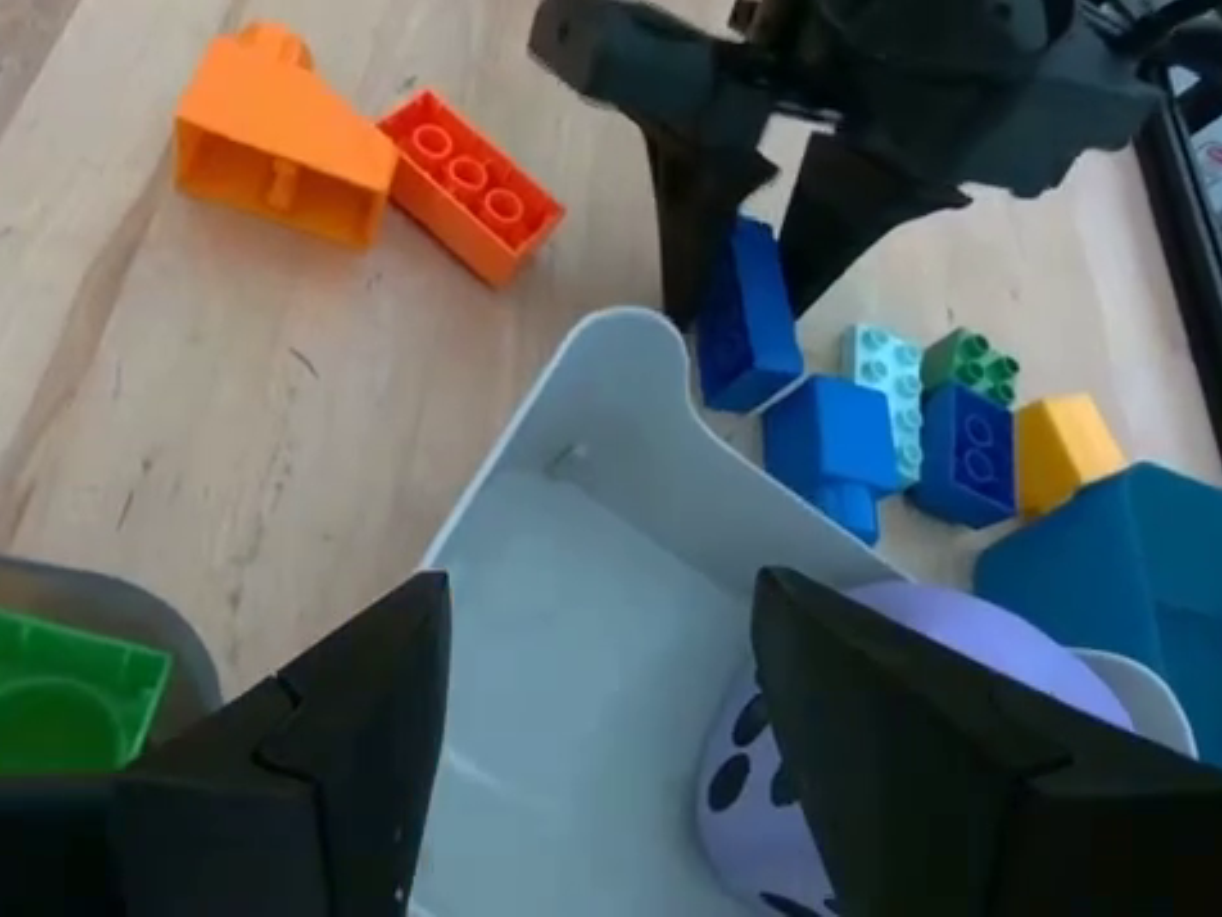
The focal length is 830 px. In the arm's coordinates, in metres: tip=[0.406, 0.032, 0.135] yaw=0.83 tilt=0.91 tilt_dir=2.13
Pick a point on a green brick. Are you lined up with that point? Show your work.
Green brick: pixel (963, 360)
Where the gripper would land if lowered straight down: (395, 757)
Offset right in the image ≈ 0.215 m
Offset up in the image ≈ 0.161 m
Image right, in the arm's axes = (cos(yaw), sin(yaw)) = (cos(0.83), sin(0.83)) = (0.675, 0.738)
Image up, in the arm's axes = (-sin(yaw), cos(yaw)) = (-0.738, 0.675)
Move = offset right × image right + offset up × image up = 0.215 × (0.675, 0.738) + 0.161 × (-0.738, 0.675) = (0.026, 0.267) m
New position = tip + move = (0.406, 0.032) + (0.026, 0.267) = (0.432, 0.299) m
Length of the move = √(0.026² + 0.267²) = 0.268 m
Lined up (within 0.02 m)? 0.268 ≥ 0.02, so no
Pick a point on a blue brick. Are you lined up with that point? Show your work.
Blue brick: pixel (753, 366)
Where the gripper would land if lowered straight down: (395, 757)
Offset right in the image ≈ 0.104 m
Offset up in the image ≈ 0.126 m
Image right, in the arm's axes = (cos(yaw), sin(yaw)) = (cos(0.83), sin(0.83)) = (0.675, 0.738)
Image up, in the arm's axes = (-sin(yaw), cos(yaw)) = (-0.738, 0.675)
Move = offset right × image right + offset up × image up = 0.104 × (0.675, 0.738) + 0.126 × (-0.738, 0.675) = (-0.023, 0.162) m
New position = tip + move = (0.406, 0.032) + (-0.023, 0.162) = (0.383, 0.194) m
Length of the move = √((-0.023)² + 0.162²) = 0.164 m
Lined up (within 0.02 m)? 0.164 ≥ 0.02, so no
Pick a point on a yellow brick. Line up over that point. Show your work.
Yellow brick: pixel (1071, 455)
Where the gripper would land if lowered straight down: (395, 757)
Offset right in the image ≈ 0.247 m
Offset up in the image ≈ 0.119 m
Image right, in the arm's axes = (cos(yaw), sin(yaw)) = (cos(0.83), sin(0.83)) = (0.675, 0.738)
Image up, in the arm's axes = (-sin(yaw), cos(yaw)) = (-0.738, 0.675)
Move = offset right × image right + offset up × image up = 0.247 × (0.675, 0.738) + 0.119 × (-0.738, 0.675) = (0.079, 0.263) m
New position = tip + move = (0.406, 0.032) + (0.079, 0.263) = (0.485, 0.295) m
Length of the move = √(0.079² + 0.263²) = 0.275 m
Already lined up (within 0.02 m)? 0.275 ≥ 0.02, so no
